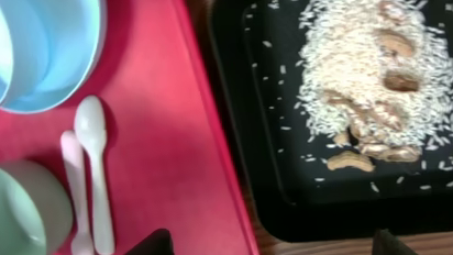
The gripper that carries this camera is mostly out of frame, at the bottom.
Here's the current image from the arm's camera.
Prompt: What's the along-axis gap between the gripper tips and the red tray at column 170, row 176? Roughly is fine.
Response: 19 cm

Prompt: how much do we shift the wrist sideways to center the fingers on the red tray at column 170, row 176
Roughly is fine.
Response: 9 cm left

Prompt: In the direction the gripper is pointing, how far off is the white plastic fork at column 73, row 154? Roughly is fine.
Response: 21 cm

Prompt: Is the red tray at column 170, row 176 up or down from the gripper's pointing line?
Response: down

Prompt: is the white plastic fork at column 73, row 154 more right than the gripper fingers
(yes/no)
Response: no

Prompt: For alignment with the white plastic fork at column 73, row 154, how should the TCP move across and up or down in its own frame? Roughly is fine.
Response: 19 cm left / 10 cm down

